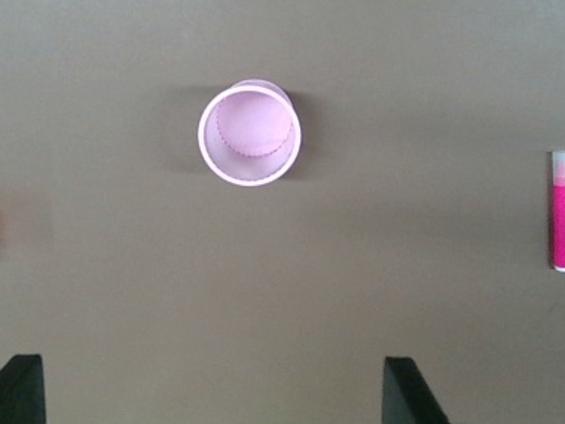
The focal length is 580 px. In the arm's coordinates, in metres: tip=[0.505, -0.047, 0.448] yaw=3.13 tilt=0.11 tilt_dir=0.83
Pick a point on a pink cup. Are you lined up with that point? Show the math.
Pink cup: pixel (250, 131)
Going straight down, the gripper lands at: (268, 177)
Error right in the image ≈ -0.021 m
Error up in the image ≈ 0.032 m
Image right, in the arm's axes = (cos(yaw), sin(yaw)) = (cos(3.13), sin(3.13)) = (-1.000, 0.012)
Image up, in the arm's axes = (-sin(yaw), cos(yaw)) = (-0.012, -1.000)
Move = error right × image right + error up × image up = -0.021 × (-1.000, 0.012) + 0.032 × (-0.012, -1.000) = (0.021, -0.032) m
Target = tip + move = (0.505, -0.047) + (0.021, -0.032) = (0.526, -0.079) m
Length of the move = √(0.021² + (-0.032)²) = 0.038 m
Lined up (within 0.02 m)? 0.038 ≥ 0.02, so no
